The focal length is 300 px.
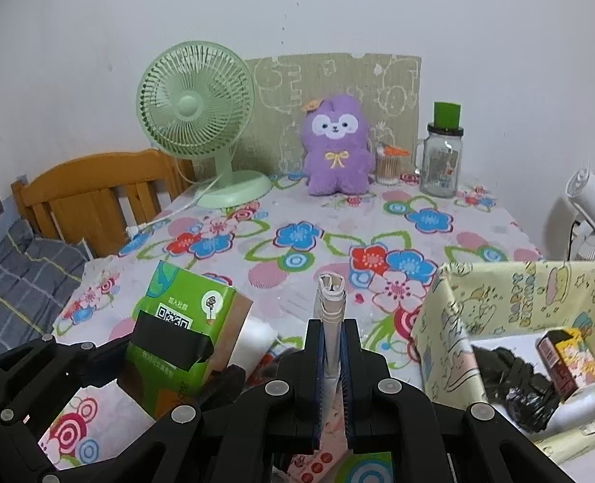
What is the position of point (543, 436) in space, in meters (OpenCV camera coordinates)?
(0.191, 0.156, 0.136)

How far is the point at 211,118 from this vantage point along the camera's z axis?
455mm

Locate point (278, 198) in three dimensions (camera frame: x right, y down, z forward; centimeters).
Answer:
(-3.8, -8.6, 59.0)

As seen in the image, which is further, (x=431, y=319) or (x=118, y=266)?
(x=118, y=266)

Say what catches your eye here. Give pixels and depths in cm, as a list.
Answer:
- black crumpled bag (511, 382): 16.0 cm
- yellow fabric bin (497, 304): 20.9 cm
- purple plush toy (337, 149): 54.6 cm
- thin folded white pouch (331, 309): 11.5 cm
- small printed carton (570, 365): 16.0 cm

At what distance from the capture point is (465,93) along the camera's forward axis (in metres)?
0.541

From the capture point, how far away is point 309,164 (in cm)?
57.6

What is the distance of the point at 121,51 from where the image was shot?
580 mm

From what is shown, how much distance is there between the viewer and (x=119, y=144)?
726 mm

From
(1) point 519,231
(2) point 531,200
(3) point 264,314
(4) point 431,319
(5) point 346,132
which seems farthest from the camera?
(2) point 531,200

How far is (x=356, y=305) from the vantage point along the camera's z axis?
319 mm

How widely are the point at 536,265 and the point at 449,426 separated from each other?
21.4 cm

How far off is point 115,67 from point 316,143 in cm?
61.8

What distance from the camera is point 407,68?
543mm

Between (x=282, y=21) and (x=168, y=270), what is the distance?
2.078ft

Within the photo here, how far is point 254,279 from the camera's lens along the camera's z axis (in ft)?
1.237

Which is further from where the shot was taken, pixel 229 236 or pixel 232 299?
pixel 229 236

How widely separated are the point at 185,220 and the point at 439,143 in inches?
19.60
